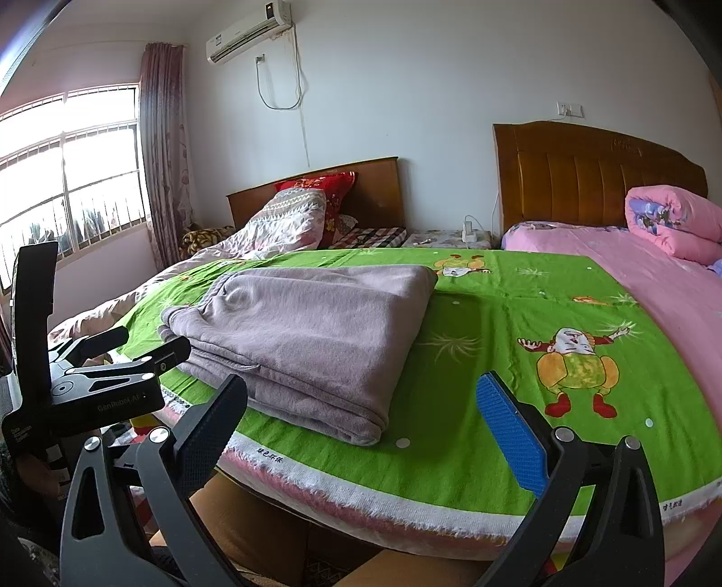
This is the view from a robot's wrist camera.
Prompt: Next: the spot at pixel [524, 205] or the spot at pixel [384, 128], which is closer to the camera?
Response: the spot at pixel [524, 205]

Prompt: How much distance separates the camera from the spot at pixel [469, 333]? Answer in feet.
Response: 0.9 feet

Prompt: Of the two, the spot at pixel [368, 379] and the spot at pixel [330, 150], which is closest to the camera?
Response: the spot at pixel [368, 379]

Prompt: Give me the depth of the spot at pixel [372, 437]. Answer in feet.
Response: 0.6 feet

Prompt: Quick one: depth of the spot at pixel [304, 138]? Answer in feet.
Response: 6.1 feet

